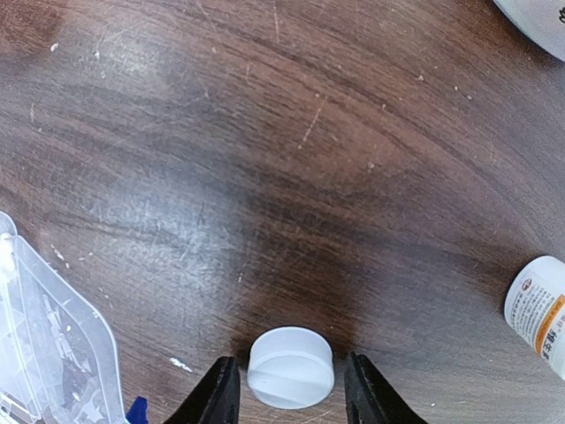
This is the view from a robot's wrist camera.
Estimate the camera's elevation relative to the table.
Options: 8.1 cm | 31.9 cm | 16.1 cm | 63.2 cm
8.1 cm

